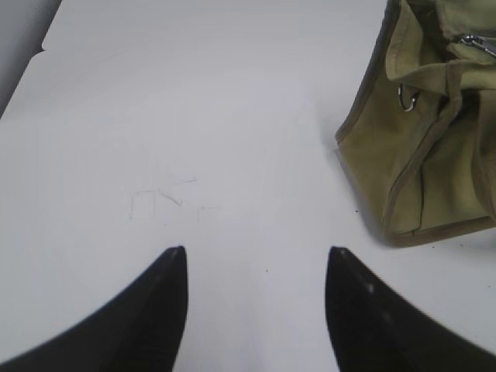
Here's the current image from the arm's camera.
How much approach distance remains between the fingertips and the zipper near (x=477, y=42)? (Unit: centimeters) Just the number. 19
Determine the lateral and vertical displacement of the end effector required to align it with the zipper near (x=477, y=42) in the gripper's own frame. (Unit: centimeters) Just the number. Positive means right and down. 16, -6
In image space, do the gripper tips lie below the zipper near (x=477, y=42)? yes
